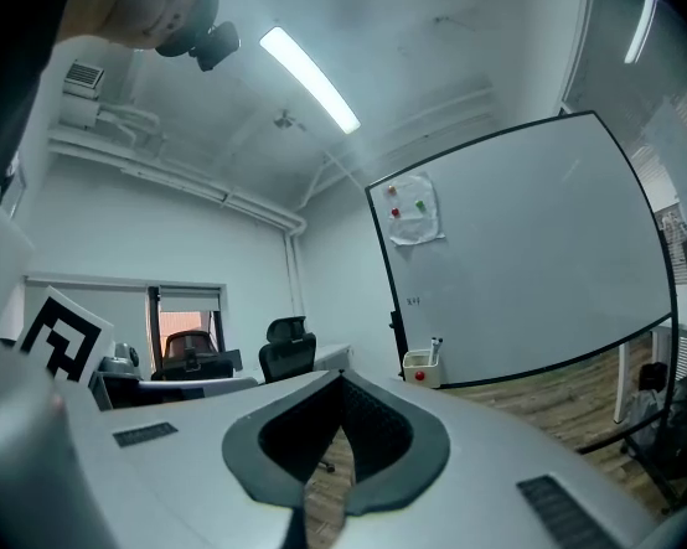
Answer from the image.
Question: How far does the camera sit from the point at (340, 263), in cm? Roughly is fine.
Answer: 296 centimetres

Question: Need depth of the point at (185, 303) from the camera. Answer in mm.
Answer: 1735 millimetres

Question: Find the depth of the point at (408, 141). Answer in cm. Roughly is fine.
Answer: 248 centimetres

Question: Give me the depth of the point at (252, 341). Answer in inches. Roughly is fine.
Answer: 87 inches

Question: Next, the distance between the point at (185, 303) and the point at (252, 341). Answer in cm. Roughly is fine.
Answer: 95 centimetres

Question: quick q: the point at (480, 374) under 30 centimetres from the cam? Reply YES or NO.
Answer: NO

